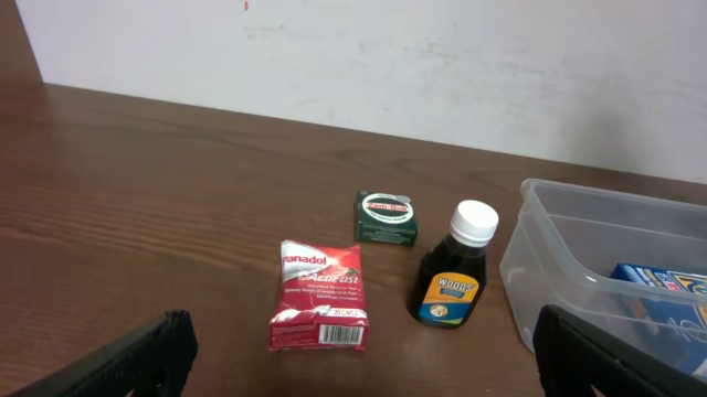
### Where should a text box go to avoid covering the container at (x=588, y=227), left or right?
left

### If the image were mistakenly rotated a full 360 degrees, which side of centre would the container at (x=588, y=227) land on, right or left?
right

